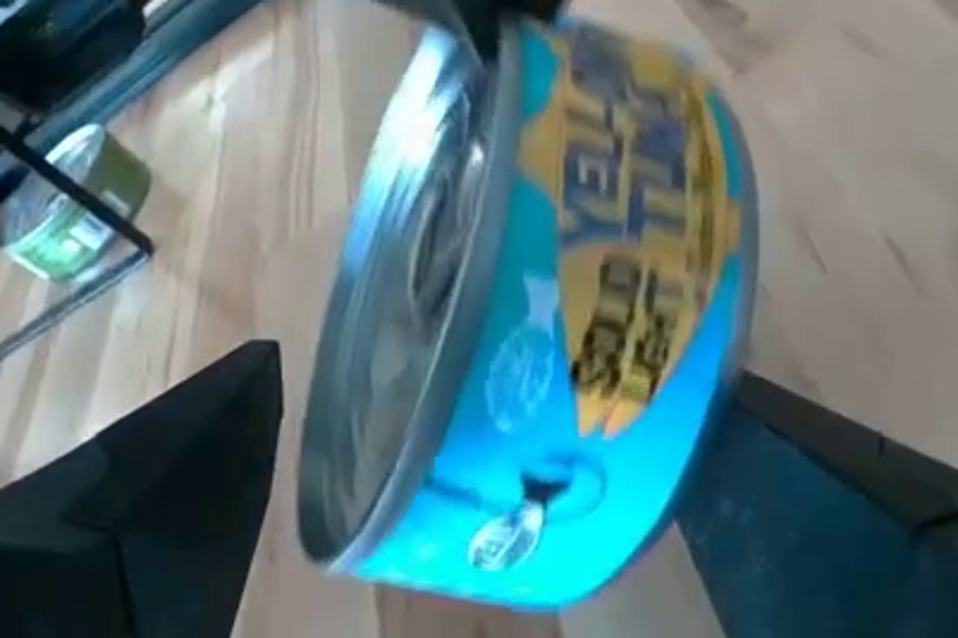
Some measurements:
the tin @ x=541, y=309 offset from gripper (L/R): 0.4 centimetres right
